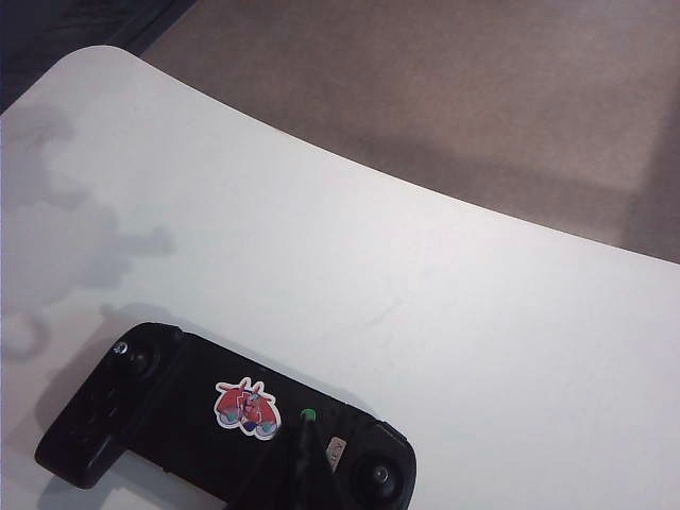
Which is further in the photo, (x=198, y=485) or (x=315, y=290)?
(x=315, y=290)

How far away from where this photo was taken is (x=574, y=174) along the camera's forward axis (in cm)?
128.6

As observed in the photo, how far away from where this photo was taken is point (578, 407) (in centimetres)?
32.2

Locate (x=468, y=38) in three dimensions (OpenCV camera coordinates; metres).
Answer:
(0.387, -0.681, 1.540)

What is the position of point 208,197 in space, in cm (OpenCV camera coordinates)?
(-11.8, -4.8, 41.4)

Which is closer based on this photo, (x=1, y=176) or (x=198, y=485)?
(x=198, y=485)

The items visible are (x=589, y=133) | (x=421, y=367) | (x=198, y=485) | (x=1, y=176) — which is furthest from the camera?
(x=589, y=133)

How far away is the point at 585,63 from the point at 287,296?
4.836ft

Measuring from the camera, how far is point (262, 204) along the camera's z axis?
40.8cm

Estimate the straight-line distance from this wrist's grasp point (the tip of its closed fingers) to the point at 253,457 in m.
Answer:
0.216

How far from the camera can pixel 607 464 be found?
305 millimetres

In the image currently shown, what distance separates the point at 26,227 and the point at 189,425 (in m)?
0.242

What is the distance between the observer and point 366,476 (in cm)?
27.1

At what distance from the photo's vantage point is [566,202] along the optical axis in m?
1.249

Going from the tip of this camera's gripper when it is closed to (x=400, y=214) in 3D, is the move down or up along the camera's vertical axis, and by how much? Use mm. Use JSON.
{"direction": "up", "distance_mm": 70}

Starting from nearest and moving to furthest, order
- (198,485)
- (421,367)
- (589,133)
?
(198,485) < (421,367) < (589,133)

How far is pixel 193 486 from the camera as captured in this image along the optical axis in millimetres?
310

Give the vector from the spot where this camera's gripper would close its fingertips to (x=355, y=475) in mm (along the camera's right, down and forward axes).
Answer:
(14, 88, 177)

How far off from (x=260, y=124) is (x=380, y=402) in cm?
26.9

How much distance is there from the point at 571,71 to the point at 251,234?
140.2 centimetres

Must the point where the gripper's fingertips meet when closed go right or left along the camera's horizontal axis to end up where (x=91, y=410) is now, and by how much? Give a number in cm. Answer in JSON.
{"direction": "left", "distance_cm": 14.4}

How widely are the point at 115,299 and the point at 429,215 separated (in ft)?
0.842

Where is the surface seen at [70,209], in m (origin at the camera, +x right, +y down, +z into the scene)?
(-0.236, -0.037, 0.416)

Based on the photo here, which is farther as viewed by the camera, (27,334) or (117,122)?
(117,122)

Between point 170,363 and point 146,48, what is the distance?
1.570 meters

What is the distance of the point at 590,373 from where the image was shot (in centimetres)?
33.2

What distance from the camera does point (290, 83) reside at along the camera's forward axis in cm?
148.7
